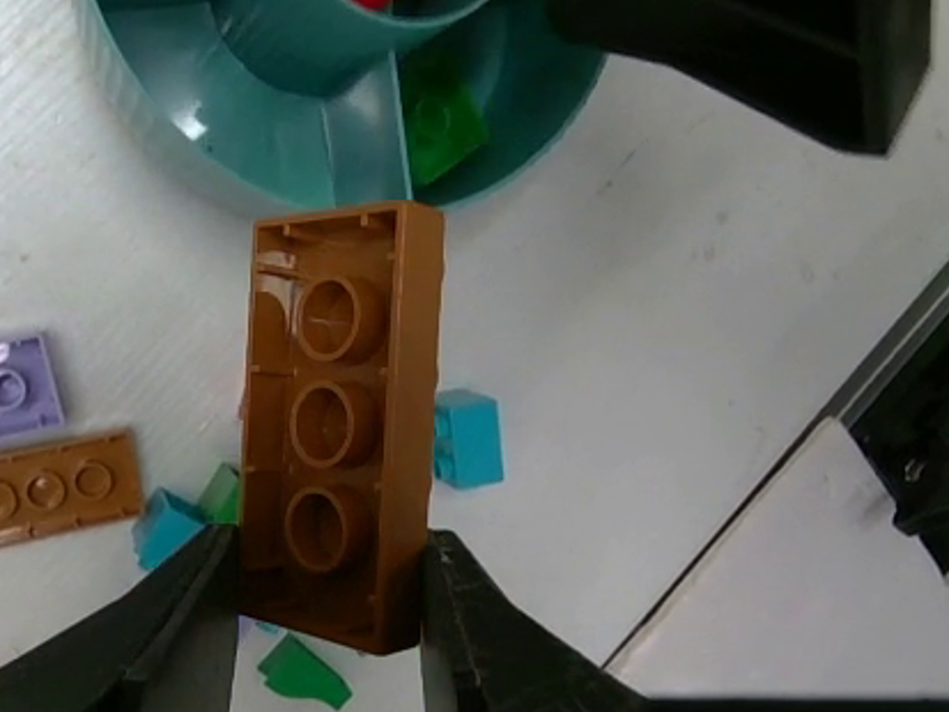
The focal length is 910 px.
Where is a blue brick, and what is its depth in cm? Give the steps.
Pixel: (467, 421)
Opposite edges: (469, 391), (469, 488)
Size in pixels = 488 − 391 = 97 px
True size ≈ 3.6 cm
Depth = focal length × true size / size in pixels = 910 × 3.6 / 97 = 33.8 cm
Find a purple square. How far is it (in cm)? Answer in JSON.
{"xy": [3, 391], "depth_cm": 29.3}
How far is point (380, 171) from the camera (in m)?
0.253
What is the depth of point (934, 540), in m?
0.457
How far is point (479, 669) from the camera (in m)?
0.087
